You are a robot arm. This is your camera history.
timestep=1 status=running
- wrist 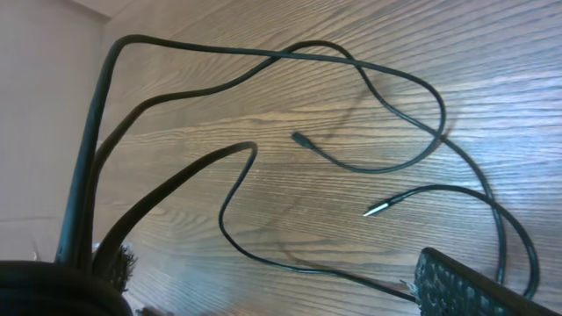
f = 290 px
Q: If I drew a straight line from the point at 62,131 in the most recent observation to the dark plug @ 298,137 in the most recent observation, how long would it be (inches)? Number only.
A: 31.4
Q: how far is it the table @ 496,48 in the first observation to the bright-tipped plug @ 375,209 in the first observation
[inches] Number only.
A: 7.3
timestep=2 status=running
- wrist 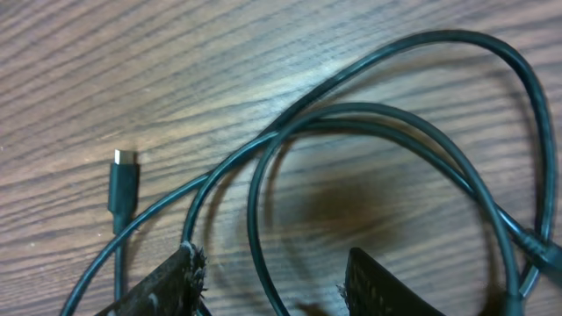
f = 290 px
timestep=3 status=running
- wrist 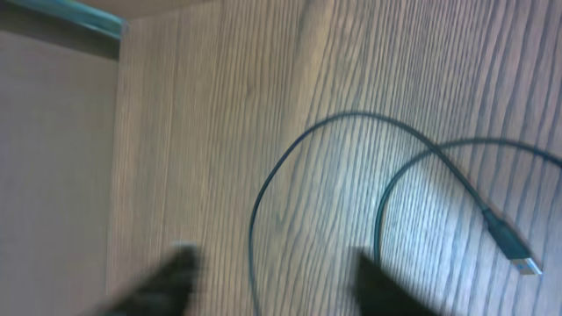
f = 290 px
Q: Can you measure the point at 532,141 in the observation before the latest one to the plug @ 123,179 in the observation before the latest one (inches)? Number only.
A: 7.3
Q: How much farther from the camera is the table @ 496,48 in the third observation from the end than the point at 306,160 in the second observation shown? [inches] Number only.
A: 4.7
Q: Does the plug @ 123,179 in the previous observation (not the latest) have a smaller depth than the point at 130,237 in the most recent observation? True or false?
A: true
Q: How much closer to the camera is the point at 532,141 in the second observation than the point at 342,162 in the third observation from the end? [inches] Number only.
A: 8.5
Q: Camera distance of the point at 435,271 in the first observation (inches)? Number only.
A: 3.3
